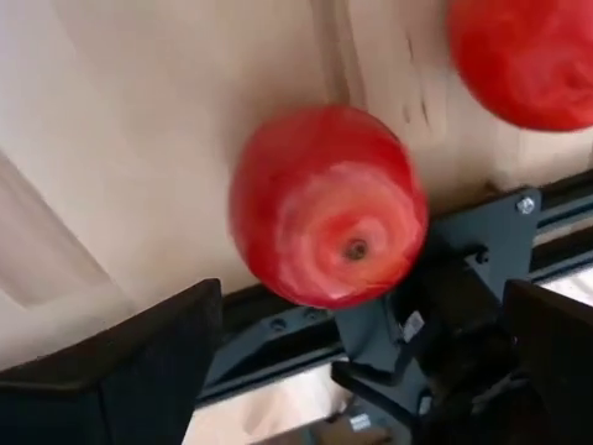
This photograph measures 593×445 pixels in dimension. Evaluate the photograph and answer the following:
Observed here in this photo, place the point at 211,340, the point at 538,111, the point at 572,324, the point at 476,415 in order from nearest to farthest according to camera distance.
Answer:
the point at 572,324 < the point at 211,340 < the point at 538,111 < the point at 476,415

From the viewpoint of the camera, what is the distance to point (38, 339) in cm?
19.5

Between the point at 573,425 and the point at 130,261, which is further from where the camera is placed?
the point at 130,261

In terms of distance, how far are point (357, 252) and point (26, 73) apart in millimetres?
120

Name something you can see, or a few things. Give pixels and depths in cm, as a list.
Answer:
- red apple [328, 203]: 12.1 cm

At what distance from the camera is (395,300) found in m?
0.219

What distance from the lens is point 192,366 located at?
0.089 meters

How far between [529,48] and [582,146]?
0.132 metres

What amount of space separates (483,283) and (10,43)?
204 millimetres

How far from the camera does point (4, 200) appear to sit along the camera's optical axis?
0.512 ft

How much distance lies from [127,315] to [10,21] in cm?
12.8

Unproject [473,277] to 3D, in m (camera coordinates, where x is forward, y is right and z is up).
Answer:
(0.188, 0.087, -0.027)

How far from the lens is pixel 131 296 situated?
0.193 m

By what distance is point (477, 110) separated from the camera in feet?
0.619

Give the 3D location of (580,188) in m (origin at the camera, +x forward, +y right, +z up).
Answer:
(0.216, 0.164, 0.020)

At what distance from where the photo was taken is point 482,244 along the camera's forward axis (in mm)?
204

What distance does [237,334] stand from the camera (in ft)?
0.680

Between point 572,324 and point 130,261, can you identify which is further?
point 130,261
